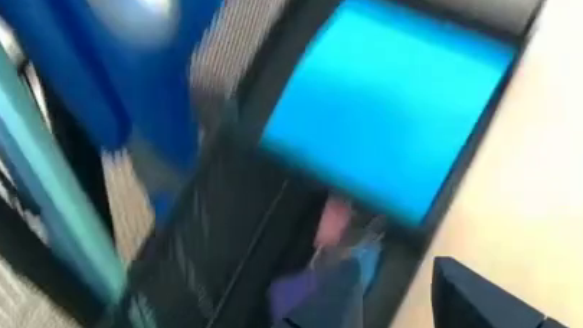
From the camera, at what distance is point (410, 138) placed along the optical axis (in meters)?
0.19

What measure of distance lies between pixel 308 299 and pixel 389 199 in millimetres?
109

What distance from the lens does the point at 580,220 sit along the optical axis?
0.555 ft

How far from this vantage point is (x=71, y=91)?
10.9 cm

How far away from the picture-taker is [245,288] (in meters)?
0.19

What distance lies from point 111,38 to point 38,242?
63 mm

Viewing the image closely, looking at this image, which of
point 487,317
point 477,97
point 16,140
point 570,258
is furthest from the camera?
point 477,97

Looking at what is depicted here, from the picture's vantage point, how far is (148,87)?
0.338 feet

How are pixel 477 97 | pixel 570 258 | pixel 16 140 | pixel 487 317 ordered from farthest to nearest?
1. pixel 477 97
2. pixel 570 258
3. pixel 16 140
4. pixel 487 317

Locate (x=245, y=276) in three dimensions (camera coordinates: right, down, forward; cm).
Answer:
(-1.8, 4.5, 18.7)

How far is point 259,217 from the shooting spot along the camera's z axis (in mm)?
192

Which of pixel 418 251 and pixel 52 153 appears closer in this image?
pixel 52 153

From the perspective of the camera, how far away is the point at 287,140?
0.20m

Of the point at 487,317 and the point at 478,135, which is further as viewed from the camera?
the point at 478,135

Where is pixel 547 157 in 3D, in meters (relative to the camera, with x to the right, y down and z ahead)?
(0.104, -0.003, 0.179)

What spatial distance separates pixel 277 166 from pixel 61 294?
92 millimetres

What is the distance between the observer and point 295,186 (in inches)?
7.66

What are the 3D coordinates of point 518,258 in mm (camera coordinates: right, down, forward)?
(88, 36, 170)

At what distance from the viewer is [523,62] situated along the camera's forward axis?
0.19m

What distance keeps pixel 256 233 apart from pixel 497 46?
12.7 cm

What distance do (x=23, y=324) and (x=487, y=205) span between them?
7.77 inches

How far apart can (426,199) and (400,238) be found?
0.73 inches
